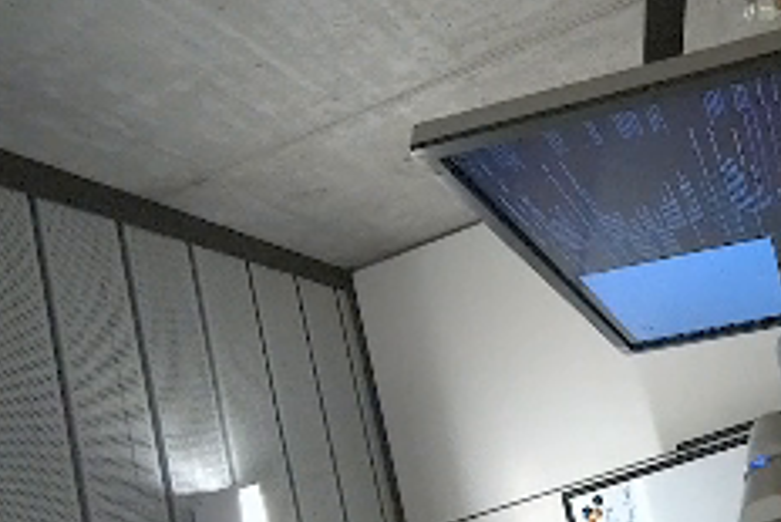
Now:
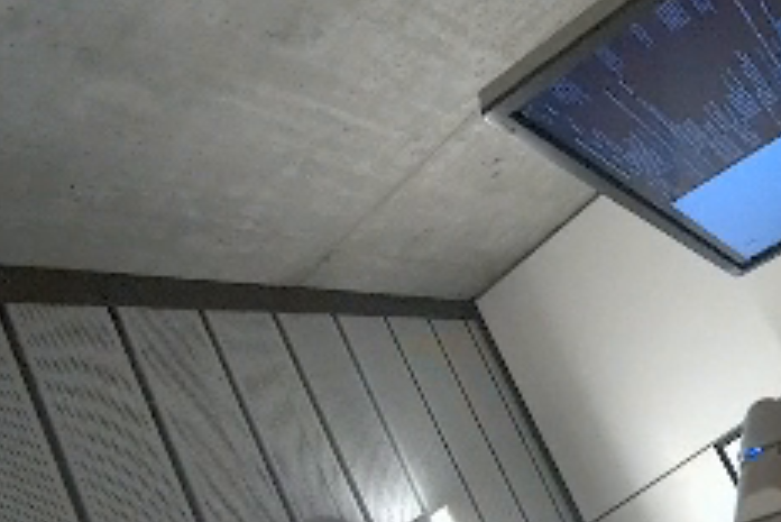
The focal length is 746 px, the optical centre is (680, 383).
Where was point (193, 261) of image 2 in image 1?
[38, 140]
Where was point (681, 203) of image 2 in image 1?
[589, 279]
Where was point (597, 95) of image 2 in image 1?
[535, 168]
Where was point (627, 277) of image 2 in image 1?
[519, 302]
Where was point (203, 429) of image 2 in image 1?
out of view
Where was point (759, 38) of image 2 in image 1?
[701, 167]
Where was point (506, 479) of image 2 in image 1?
[336, 468]
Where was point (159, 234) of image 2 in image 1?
[5, 101]
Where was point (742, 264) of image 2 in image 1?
[633, 344]
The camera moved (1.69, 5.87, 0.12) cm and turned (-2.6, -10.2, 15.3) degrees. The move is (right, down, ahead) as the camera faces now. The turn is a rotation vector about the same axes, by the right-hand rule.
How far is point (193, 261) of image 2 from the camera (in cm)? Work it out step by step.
In image 1: (38, 140)
Lens distortion: small, but non-square pixels can throw off triangulation
Estimated depth ≈ 175.4 cm
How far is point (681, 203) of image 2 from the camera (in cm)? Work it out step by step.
In image 1: (589, 279)
Lens distortion: small, but non-square pixels can throw off triangulation
Estimated depth ≈ 94.5 cm
